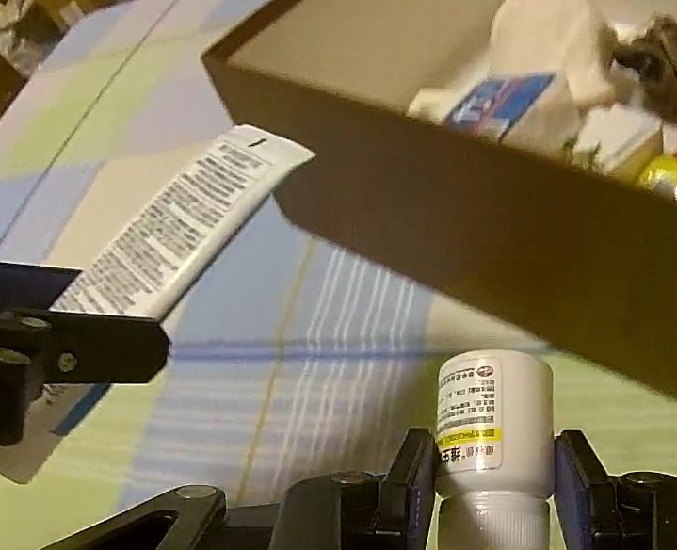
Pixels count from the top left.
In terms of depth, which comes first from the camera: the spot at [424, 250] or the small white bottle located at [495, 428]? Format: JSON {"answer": "small white bottle located at [495, 428]"}
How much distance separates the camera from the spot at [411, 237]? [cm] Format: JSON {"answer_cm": 31.3}
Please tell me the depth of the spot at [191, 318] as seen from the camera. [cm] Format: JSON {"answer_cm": 39.0}
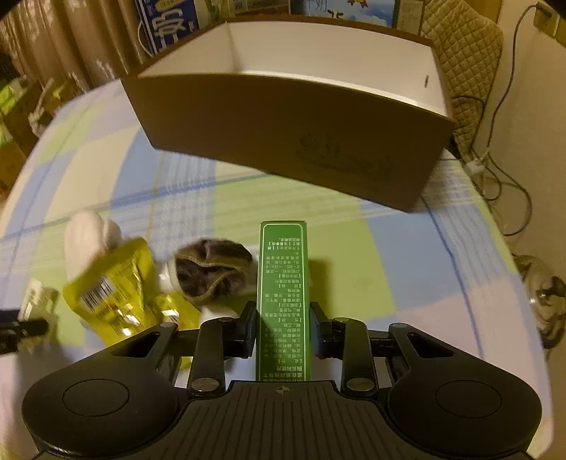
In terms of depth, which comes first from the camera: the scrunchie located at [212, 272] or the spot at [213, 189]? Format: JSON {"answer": "scrunchie located at [212, 272]"}
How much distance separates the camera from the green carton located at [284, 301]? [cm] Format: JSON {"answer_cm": 12.3}
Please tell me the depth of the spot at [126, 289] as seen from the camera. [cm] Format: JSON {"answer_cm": 17.0}
